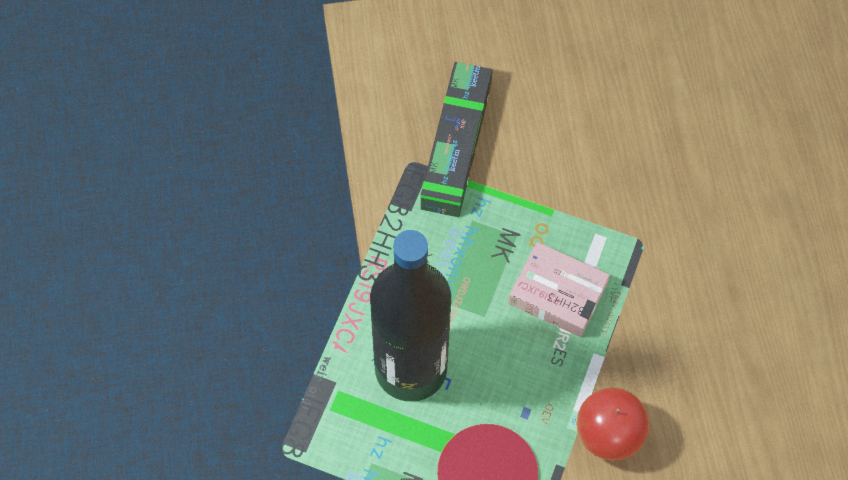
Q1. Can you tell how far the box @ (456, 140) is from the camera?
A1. 1.64 metres

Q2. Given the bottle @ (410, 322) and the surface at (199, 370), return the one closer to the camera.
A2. the bottle @ (410, 322)

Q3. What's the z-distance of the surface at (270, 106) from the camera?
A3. 2.44 metres

